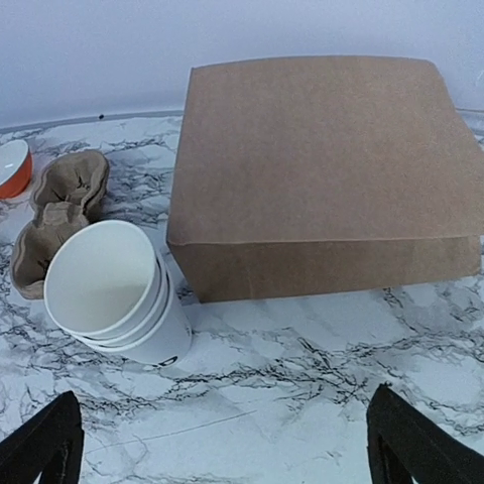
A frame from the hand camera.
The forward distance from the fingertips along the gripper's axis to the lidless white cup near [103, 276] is eighteen centimetres.
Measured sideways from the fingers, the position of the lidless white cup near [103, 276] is ten centimetres left.
